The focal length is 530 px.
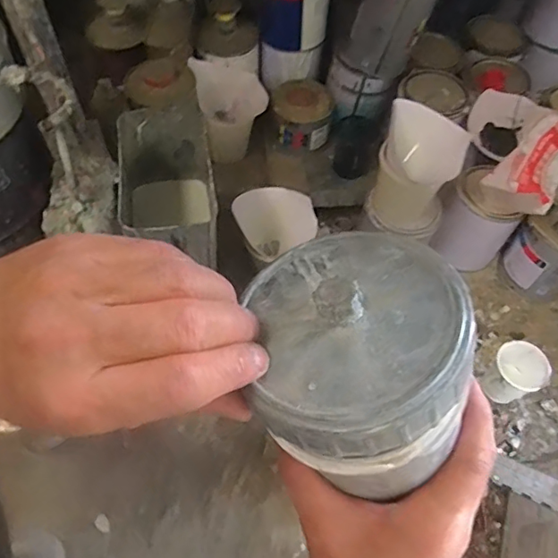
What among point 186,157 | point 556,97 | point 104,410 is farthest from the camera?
point 556,97

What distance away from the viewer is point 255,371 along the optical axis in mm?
200

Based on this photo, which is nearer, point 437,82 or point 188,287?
point 188,287

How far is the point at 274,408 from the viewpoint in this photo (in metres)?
0.199

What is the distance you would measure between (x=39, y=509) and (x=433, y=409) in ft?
2.038

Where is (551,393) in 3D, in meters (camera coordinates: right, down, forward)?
(0.388, 0.164, 0.756)

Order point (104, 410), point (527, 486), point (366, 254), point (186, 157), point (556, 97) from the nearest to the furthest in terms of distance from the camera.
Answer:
point (104, 410) < point (366, 254) < point (527, 486) < point (186, 157) < point (556, 97)

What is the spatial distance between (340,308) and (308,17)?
699 mm

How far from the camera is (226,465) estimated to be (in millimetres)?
683

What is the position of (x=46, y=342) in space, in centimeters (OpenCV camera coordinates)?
(-7.4, 2.0, 16.9)

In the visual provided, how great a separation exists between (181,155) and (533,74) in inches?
25.21

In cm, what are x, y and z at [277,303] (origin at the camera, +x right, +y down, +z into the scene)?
(-0.1, 1.1, 23.1)

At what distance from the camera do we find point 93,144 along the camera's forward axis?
26.86 inches

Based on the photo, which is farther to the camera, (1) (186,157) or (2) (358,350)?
(1) (186,157)

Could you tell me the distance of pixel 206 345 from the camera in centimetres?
18.4

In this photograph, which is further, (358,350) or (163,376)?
(358,350)

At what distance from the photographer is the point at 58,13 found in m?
1.011

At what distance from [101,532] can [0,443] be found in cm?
16.2

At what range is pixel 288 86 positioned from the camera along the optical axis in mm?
858

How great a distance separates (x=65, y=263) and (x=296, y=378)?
0.308 ft

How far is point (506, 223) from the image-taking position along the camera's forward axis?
2.495 feet

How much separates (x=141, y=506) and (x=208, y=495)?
0.082 metres

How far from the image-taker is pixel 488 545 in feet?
2.175
